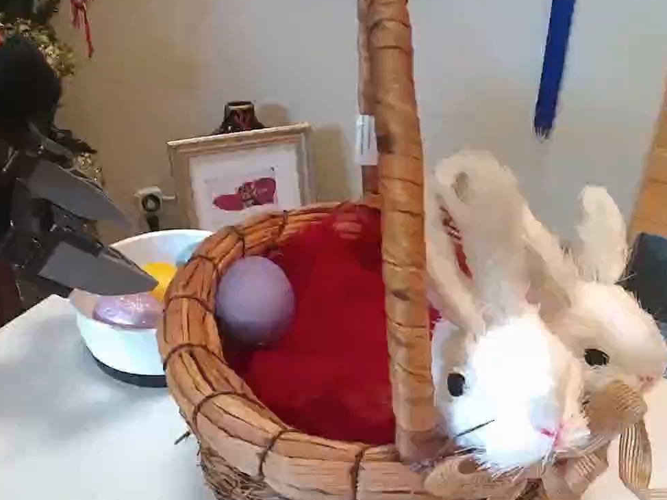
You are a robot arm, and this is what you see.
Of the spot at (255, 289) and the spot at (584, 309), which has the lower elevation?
Of the spot at (255, 289) and the spot at (584, 309), the spot at (255, 289) is lower.
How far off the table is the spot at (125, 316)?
Relative to the table, the height of the spot at (125, 316) is 5.1 cm.
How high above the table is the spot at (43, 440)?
Measured up from the table, the spot at (43, 440) is at 0.0 cm.
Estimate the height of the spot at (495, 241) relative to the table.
Measured up from the table, the spot at (495, 241) is at 19.9 cm.
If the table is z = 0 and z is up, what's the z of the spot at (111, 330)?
The spot at (111, 330) is 4.9 cm above the table.
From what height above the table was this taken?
The lens's height over the table is 30.8 cm.
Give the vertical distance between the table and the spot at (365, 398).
The spot at (365, 398) is 8.2 cm above the table.
